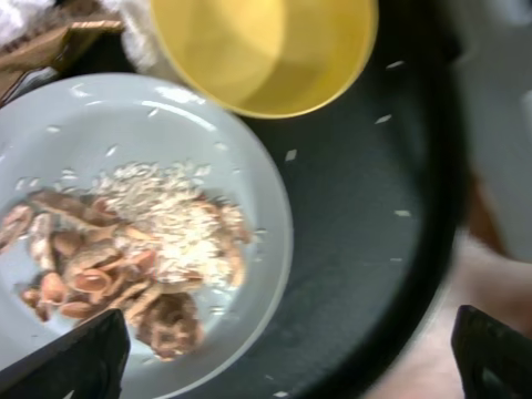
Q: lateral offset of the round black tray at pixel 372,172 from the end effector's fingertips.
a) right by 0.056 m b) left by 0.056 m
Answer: a
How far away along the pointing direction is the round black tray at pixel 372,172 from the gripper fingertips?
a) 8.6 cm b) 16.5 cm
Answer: b
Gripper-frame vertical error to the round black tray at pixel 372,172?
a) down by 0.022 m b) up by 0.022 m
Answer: a
